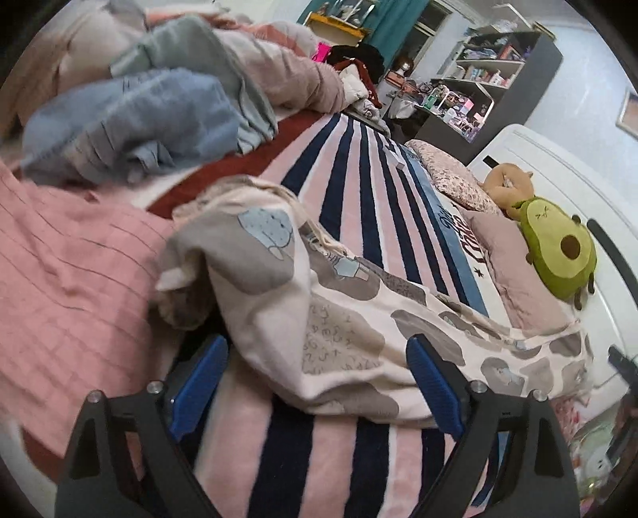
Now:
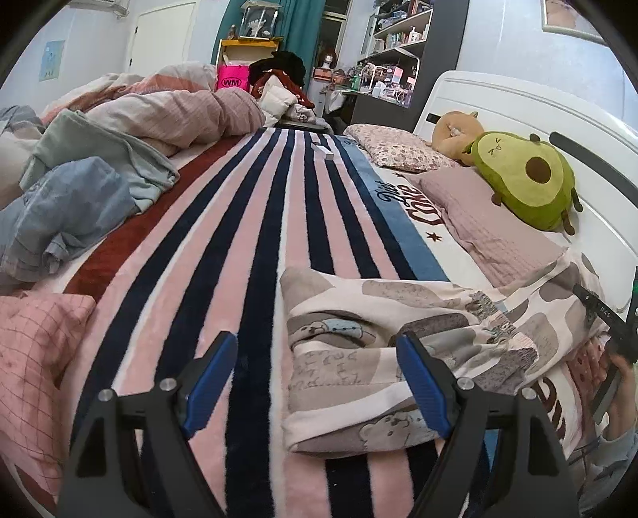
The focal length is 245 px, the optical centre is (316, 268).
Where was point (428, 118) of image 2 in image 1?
[485, 160]
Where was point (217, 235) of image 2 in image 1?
[326, 208]
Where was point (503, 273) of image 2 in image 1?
[524, 321]
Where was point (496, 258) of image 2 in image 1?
[521, 307]
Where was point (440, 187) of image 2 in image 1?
[488, 230]
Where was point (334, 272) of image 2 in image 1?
[420, 279]
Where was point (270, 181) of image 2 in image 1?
[357, 170]
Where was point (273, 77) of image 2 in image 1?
[353, 66]
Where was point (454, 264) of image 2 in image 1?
[491, 301]
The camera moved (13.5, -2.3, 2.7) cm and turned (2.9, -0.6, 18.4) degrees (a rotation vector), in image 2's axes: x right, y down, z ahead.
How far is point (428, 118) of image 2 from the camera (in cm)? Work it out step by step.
In image 1: (485, 160)
Lens distortion: too large to triangulate
Depth ≈ 111.6 cm
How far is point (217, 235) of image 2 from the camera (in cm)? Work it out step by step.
In image 1: (326, 208)
Lens distortion: too large to triangulate
Depth ≈ 32.8 cm
